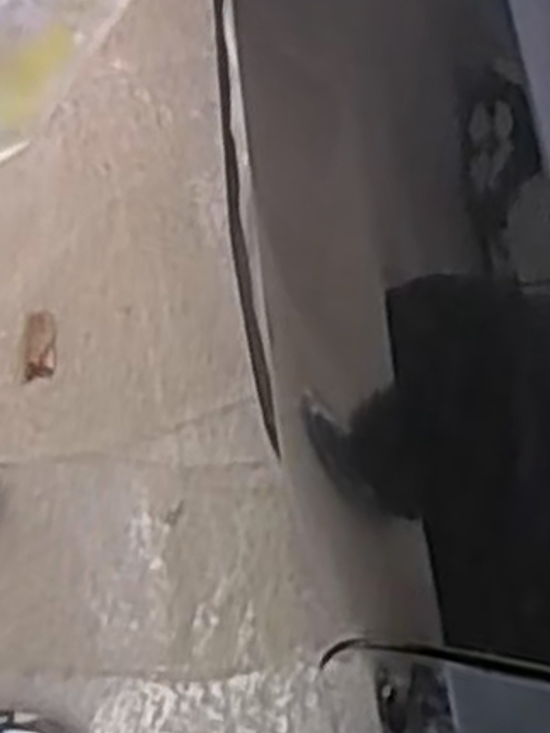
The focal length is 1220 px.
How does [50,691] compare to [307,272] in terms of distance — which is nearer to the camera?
[307,272]

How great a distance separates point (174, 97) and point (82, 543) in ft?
1.698

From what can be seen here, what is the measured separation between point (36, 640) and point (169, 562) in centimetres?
15.8

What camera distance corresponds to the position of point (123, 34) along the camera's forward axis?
1386mm

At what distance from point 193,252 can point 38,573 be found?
389 mm

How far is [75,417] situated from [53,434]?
0.098 ft

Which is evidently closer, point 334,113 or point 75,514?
point 334,113

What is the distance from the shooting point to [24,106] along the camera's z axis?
355 mm

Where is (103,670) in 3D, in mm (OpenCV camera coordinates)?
(-177, 312, 1255)

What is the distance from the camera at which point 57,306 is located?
132.8 centimetres

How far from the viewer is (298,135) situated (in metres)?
0.925

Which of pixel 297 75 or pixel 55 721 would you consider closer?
pixel 297 75

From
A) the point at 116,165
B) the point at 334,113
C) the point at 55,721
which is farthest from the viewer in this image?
the point at 116,165

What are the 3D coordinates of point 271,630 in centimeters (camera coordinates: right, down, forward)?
(-0.5, 27.1, 127.4)

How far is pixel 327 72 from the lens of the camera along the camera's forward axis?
0.907 m

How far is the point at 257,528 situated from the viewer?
4.236 ft

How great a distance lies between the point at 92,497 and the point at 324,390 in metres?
0.479

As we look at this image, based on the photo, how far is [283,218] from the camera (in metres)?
0.933

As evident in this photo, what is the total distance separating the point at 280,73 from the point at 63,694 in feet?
2.238

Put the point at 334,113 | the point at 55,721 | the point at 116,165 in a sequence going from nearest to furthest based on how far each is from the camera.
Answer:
1. the point at 334,113
2. the point at 55,721
3. the point at 116,165

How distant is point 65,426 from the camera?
4.275ft

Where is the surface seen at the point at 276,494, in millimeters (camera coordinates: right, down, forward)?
(1, 134, 1292)

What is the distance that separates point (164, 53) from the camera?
4.559ft
